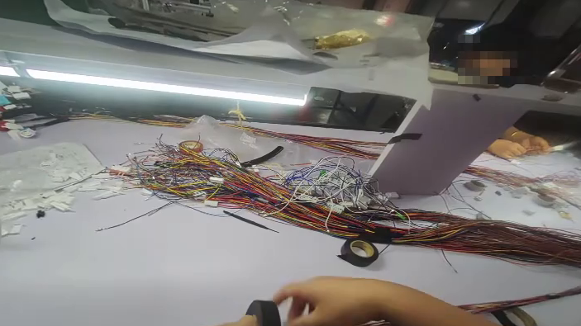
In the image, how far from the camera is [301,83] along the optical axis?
292 millimetres

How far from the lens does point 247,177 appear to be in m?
0.571

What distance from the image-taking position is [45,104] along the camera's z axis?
716mm

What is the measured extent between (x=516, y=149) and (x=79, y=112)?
1.471 meters

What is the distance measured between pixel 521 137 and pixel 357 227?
1046 millimetres

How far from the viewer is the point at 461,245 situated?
1.722 feet

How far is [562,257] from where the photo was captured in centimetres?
54.8

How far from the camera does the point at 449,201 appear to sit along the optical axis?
0.688 m

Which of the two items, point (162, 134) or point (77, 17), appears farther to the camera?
point (162, 134)

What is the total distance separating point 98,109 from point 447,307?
3.119ft

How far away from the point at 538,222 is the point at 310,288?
0.723 metres

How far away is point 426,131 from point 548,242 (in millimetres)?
432

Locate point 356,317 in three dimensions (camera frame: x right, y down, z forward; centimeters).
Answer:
(6.6, 20.6, 25.3)

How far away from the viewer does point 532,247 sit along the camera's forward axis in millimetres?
559

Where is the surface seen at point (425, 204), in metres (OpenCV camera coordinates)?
(0.323, 0.135, 0.634)

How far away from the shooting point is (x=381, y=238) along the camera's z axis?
494mm

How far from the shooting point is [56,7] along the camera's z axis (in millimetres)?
273

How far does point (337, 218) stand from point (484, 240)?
1.047 feet

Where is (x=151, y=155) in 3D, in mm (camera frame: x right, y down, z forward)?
(-342, -25, 633)
